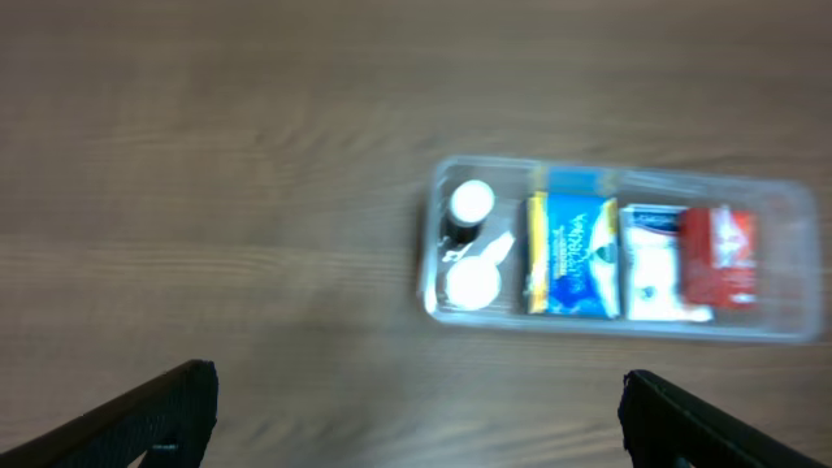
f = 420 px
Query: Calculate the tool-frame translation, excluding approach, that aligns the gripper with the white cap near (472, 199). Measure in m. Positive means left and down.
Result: -0.042, 0.044
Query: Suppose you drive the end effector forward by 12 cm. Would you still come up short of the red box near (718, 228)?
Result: yep
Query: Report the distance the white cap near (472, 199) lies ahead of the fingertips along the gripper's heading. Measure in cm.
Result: 22.6
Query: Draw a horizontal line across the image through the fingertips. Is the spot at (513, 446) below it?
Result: yep
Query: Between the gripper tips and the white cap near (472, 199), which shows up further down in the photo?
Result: the gripper tips
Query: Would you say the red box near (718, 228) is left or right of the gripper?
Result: right
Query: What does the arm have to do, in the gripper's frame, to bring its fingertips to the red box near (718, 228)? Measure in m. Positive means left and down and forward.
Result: -0.260, 0.082, 0.258
